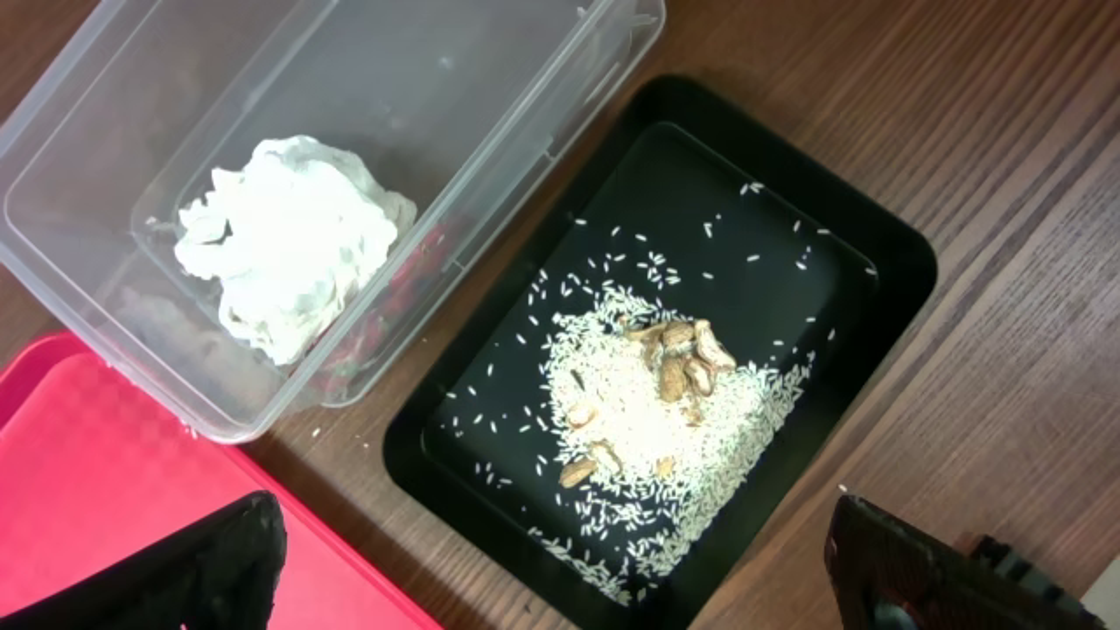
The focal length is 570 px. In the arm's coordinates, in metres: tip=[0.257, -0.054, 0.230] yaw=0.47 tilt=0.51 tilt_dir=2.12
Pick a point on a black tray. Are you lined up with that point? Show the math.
Black tray: at (686, 149)
Going straight down, the gripper lands at: (574, 406)
Offset right in the image: about 0.065 m
Offset up in the image: about 0.152 m
Image right, in the arm's axes = (cos(yaw), sin(yaw)) = (cos(0.47), sin(0.47)) = (0.892, 0.453)
Image up, in the arm's axes = (-sin(yaw), cos(yaw)) = (-0.453, 0.892)
Move = offset right * image right + offset up * image up = 0.065 * (0.892, 0.453) + 0.152 * (-0.453, 0.892) = (-0.011, 0.165) m
New position = tip + move = (0.257, -0.054) + (-0.011, 0.165) = (0.246, 0.111) m
Distance to move = sqrt((-0.011)^2 + 0.165^2) = 0.165 m
Lined up (within 0.02 m)? 0.165 >= 0.02, so no
